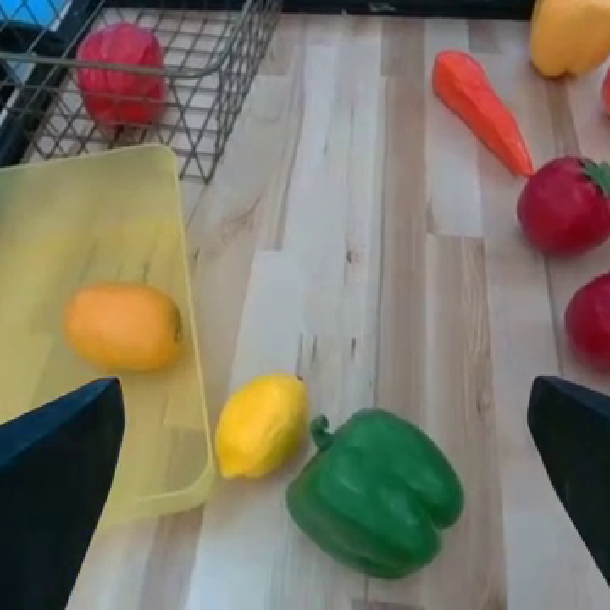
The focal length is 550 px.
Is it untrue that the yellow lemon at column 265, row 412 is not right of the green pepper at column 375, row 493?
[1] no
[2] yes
[1] no

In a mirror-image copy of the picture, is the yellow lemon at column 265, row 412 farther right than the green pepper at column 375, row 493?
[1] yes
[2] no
[1] yes

